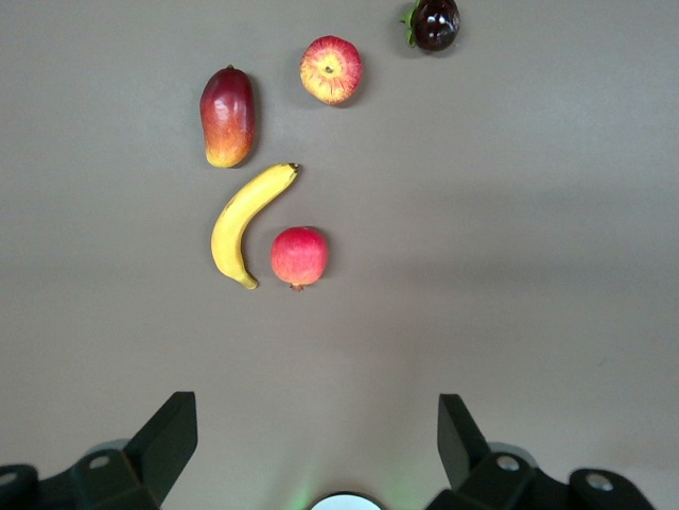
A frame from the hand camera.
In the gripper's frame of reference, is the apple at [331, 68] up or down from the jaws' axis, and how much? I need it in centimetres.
25.5 cm up
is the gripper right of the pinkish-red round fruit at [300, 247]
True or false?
true
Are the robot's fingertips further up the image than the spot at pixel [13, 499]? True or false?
true
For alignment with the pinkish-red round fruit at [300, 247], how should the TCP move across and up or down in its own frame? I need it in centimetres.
4.4 cm to the left; 4.6 cm up
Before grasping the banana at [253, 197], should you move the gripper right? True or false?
false
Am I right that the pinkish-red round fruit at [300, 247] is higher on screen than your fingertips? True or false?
true
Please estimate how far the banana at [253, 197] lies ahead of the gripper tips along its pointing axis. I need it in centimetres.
roughly 39.1 cm
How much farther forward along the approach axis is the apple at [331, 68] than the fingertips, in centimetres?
roughly 33.5 cm
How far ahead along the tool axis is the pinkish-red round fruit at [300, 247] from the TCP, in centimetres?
roughly 37.1 cm
